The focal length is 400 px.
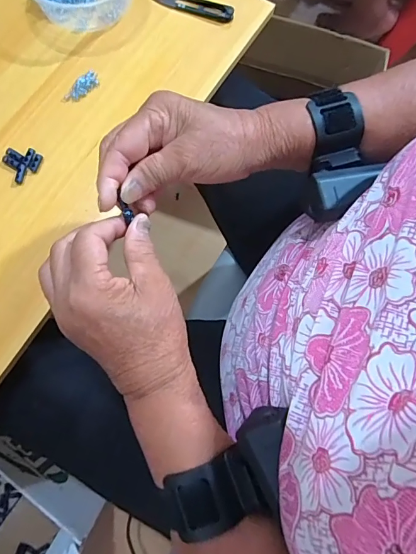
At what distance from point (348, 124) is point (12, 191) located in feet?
1.04

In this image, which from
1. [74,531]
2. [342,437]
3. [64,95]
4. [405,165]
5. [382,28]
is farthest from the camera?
[382,28]

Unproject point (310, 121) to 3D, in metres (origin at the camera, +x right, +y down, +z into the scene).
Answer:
(0.073, -0.112, 0.285)

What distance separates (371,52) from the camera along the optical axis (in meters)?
0.81

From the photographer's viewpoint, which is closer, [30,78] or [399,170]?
[399,170]

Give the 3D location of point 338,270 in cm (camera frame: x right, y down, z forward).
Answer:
(8.1, -0.5, 25.8)

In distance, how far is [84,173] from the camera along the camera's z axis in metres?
0.40

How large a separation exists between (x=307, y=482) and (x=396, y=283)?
0.11 meters

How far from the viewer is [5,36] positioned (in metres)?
0.42

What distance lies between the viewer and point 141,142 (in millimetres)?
271

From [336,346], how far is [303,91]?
87.6 centimetres

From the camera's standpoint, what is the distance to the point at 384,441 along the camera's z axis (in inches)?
7.21

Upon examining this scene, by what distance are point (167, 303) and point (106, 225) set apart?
2.80 inches

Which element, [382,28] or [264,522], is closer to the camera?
[264,522]

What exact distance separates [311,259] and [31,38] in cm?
40.1

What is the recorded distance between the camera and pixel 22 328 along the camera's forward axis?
36.4cm

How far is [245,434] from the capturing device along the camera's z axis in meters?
0.24

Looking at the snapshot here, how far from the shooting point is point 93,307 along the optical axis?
0.24 meters

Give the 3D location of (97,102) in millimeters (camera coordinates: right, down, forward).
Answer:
(-122, -194, 418)

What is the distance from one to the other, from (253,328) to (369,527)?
0.520ft

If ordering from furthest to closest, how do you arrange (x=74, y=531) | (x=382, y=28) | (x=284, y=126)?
1. (x=382, y=28)
2. (x=74, y=531)
3. (x=284, y=126)

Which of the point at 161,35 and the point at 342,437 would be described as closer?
the point at 342,437

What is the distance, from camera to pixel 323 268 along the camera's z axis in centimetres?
27.2
